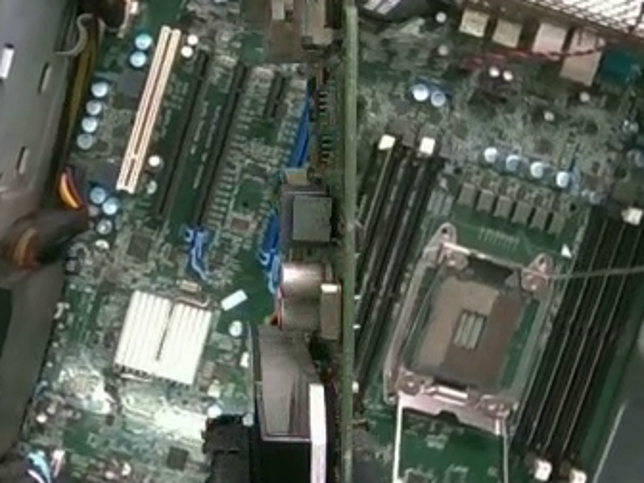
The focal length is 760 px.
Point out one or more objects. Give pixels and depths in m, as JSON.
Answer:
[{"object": "motherboard", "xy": [190, 246], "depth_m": 0.388}, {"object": "gpu", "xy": [292, 476], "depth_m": 0.119}]

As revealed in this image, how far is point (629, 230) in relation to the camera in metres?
0.42

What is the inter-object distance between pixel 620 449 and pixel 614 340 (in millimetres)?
58

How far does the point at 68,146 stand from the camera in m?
0.38

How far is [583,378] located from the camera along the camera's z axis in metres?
0.43

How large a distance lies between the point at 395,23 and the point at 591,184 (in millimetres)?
136

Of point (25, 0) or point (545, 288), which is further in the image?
point (545, 288)

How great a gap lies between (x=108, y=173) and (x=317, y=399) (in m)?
0.28

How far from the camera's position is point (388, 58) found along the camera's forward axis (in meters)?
0.40

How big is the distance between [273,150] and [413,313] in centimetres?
11.5

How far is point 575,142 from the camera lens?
417mm

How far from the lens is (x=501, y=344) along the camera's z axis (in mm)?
422

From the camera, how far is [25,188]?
0.34m

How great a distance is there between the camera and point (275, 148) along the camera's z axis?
396mm

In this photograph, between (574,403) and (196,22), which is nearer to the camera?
(196,22)

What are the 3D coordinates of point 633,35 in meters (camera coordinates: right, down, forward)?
(0.148, -0.099, 0.374)

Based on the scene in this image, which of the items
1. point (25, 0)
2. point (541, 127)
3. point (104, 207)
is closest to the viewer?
point (25, 0)

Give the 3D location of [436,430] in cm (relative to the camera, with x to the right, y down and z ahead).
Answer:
(6.2, 10.3, 42.4)
